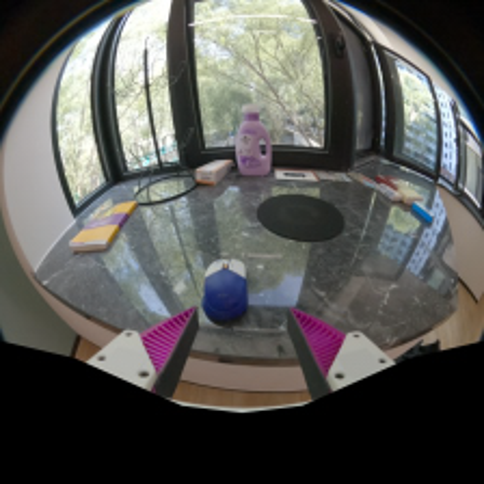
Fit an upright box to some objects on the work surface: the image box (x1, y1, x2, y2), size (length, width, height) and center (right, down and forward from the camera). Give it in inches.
blue computer mouse: [203, 259, 248, 322]; [3.7, 2.3, 1.7]; [-0.9, 2.5, 10.3] in

